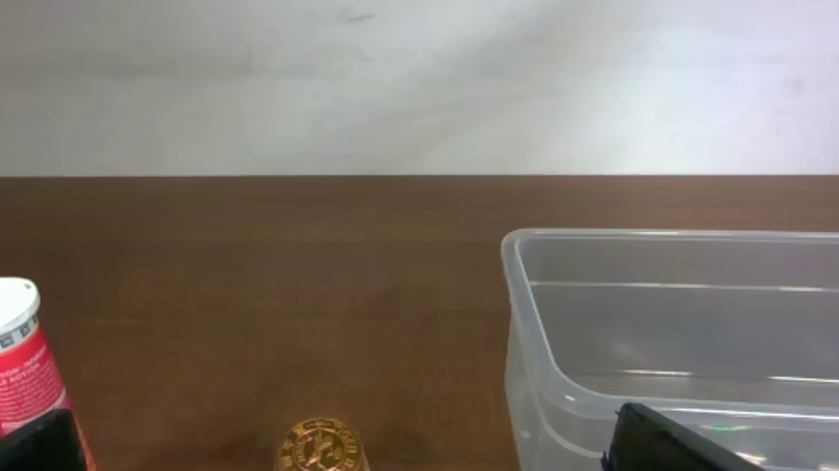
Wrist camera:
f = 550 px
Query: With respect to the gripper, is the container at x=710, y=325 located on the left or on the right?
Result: The container at x=710, y=325 is positioned to the gripper's right.
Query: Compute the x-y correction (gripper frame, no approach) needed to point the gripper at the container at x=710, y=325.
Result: The alignment correction needed for the container at x=710, y=325 in the gripper frame is 20.9 cm right and 10.9 cm down.
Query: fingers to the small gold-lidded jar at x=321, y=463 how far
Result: The Euclidean distance from the gripper fingertips to the small gold-lidded jar at x=321, y=463 is 15.6 cm.
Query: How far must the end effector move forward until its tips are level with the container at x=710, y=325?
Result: In the pointing direction, the distance still to close between the jaws and the container at x=710, y=325 is 19.2 cm.
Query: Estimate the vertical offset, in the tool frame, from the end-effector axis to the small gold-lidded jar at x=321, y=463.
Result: In the gripper's frame, the vertical correction needed to align with the small gold-lidded jar at x=321, y=463 is 11.9 cm down.
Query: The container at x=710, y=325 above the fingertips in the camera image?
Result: Yes.
